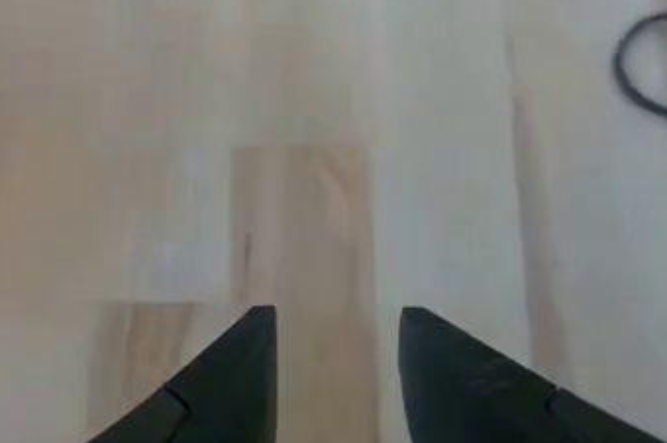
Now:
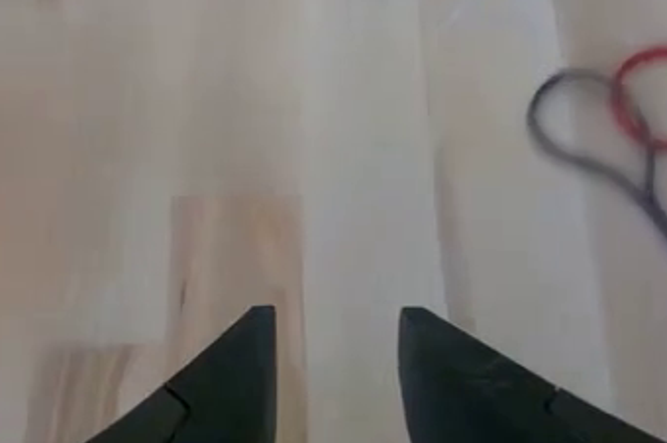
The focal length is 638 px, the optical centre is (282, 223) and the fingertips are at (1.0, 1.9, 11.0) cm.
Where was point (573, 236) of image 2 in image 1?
[661, 193]
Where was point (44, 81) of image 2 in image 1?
[91, 22]
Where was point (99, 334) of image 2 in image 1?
[157, 290]
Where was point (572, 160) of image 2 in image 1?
[661, 112]
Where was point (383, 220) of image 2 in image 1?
[458, 174]
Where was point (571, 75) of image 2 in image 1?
[662, 18]
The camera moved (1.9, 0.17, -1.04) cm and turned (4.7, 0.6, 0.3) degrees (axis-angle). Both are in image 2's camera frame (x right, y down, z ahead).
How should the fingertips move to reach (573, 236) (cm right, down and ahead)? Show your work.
Same point in image 1: (661, 193)
Lens distortion: small
With the camera's turn undone = (661, 193) rotated by (-4.7, -0.6, -0.3) degrees = (652, 243)
Disparity in x = 652 - 573 = 79 px
Pixels from centre = 652 - 282 = 370 px
Depth = (focal length · move right - pixels from centre · move ahead) / disparity = (638 · 1.9 - 370 · (-1.04)) / 79 = (1212.2 - (-384.8)) / 79 = 1597 / 79 = 20.2 cm
Right of the camera = (x - centre x) · depth / focal length = (573 - 282) · 20.2 / 638 = 9.2 cm
Down from the camera = (y - centre y) · depth / focal length = (236 - 223) · 20.2 / 638 = 0.4 cm
From the fingertips = (right, down, depth) - fingertips = (9.2, 0.4, 20.2) - (1.0, 1.9, 11.0) = (8.2, -1.5, 9.2) cm
Is that point where the fingertips would close? no
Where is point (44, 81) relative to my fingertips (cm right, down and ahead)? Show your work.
Same point in image 1: (91, 22)
Lens distortion: small
With the camera's turn undone = (91, 22) rotated by (-4.7, -0.6, -0.3) degrees = (87, 79)
Disparity in x = 87 - 44 = 43 px
Pixels from centre = 87 - 282 = -195 px
Depth = (focal length · move right - pixels from centre · move ahead) / disparity = (638 · 1.9 - (-195) · (-1.04)) / 43 = (1212.2 - 202.8) / 43 = 1009.4 / 43 = 23.5 cm
Right of the camera = (x - centre x) · depth / focal length = (44 - 282) · 23.5 / 638 = -8.8 cm
Down from the camera = (y - centre y) · depth / focal length = (81 - 223) · 23.5 / 638 = -5.2 cm
From the fingertips = (right, down, depth) - fingertips = (-8.8, -5.2, 23.5) - (1.0, 1.9, 11.0) = (-9.8, -7.1, 12.5) cm
Is that point where the fingertips would close? no
